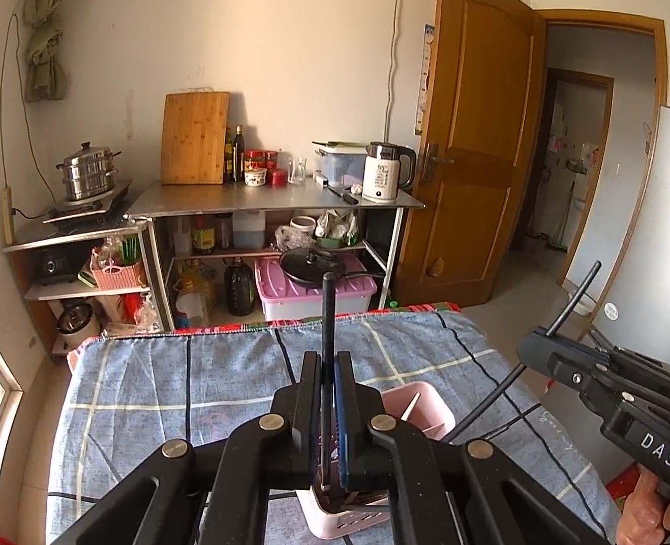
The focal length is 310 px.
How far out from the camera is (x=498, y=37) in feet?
3.487

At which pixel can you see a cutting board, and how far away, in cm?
(194,137), 123.3 cm

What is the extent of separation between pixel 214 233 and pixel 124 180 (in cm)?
52.7

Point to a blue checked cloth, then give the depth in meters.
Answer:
(181, 381), 0.422 meters

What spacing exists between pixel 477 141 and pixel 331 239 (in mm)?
900

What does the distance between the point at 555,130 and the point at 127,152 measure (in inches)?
150.25

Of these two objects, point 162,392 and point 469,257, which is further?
point 469,257

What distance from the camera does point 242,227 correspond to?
1442 mm

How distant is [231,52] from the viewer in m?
1.133

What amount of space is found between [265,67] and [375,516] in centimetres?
160.8

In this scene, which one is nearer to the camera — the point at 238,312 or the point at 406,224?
the point at 406,224

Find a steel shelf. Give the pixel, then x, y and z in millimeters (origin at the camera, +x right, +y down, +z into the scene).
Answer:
(276, 197), at (-234, -302, 1224)

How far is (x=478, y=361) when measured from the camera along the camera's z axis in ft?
1.724

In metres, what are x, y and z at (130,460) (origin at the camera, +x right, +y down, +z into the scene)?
(-0.265, 0.242, 0.285)

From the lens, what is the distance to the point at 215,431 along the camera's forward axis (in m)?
0.358

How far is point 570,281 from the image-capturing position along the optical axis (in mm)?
2315

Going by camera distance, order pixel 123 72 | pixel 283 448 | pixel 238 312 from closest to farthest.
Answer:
pixel 283 448, pixel 123 72, pixel 238 312

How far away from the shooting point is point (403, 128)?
5.184 feet

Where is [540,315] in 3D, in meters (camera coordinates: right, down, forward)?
(1.523, 0.307, 1.945)

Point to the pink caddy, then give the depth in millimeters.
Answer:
(417,407), 307 millimeters

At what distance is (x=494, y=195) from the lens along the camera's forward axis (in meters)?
1.553

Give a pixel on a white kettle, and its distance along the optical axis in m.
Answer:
[383,173], 1.191 m
